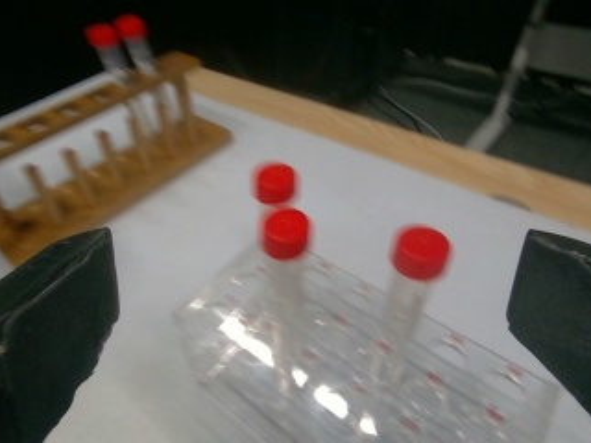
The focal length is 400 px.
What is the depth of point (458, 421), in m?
0.158
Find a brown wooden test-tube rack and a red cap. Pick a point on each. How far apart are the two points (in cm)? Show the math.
Brown wooden test-tube rack: at (74, 205), depth ~ 34.6 cm
Red cap: at (420, 259), depth ~ 14.5 cm
Gap across the image ~ 22.5 cm
Depth gap = 34.6 - 14.5 = 20.1 cm
Distance = sqrt(gap across the image**2 + depth gap**2) = sqrt(22.5**2 + 20.1**2) = 30.2 cm
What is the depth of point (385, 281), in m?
0.295
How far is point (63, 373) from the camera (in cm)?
6.9
